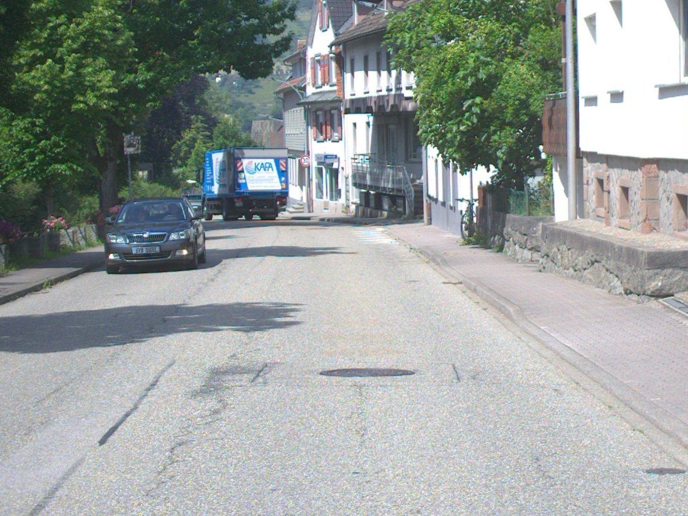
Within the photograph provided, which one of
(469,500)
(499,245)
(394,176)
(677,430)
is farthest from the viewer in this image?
(394,176)

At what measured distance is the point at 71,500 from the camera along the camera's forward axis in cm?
935

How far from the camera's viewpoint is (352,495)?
951 cm

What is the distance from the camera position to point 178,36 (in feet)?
217

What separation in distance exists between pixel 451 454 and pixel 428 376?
4659 mm

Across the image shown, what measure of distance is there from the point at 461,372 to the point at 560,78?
21034 mm

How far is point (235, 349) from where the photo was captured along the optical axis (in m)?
18.1

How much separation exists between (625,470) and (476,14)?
29.4m

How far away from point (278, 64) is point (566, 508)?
6136 cm

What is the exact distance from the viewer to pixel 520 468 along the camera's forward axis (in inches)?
410

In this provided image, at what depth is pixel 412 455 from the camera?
10926mm

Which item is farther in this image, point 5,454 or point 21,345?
point 21,345

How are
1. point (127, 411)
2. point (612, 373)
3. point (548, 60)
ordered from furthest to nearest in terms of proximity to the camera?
point (548, 60), point (612, 373), point (127, 411)

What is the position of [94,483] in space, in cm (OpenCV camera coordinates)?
(-133, 120, 994)

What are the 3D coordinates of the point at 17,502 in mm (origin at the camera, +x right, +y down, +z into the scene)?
(-1643, 1220, 9377)

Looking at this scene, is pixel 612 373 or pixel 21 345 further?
pixel 21 345

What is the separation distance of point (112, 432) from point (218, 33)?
54.4 meters

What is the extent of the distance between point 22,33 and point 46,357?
19436mm

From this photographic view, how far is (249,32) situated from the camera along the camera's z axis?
66.4 metres

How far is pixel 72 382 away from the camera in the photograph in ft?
50.6

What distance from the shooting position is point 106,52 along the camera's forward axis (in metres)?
51.7

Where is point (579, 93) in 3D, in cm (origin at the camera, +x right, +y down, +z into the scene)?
(416, -288, 3260)

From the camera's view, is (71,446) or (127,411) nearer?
(71,446)
